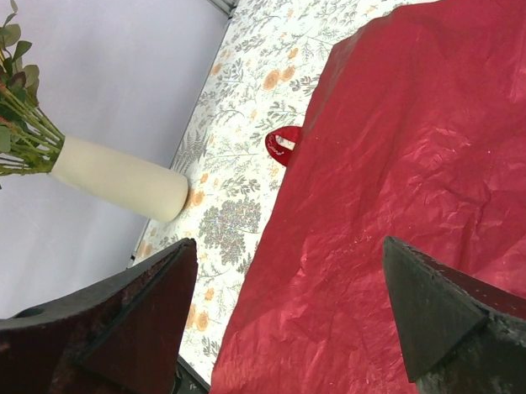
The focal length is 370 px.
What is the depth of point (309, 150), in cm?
47.8
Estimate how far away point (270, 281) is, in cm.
44.7
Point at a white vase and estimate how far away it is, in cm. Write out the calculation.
Location: (123, 179)
Opposite edges: (59, 154), (185, 203)
Size in pixels = sqrt((185 - 59)**2 + (203 - 154)**2) = 135 px
Physical size ~ 21.0 cm
Depth = focal length * physical size / size in pixels = 370 * 21.0 / 135 = 57.6 cm
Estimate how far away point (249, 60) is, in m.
0.694
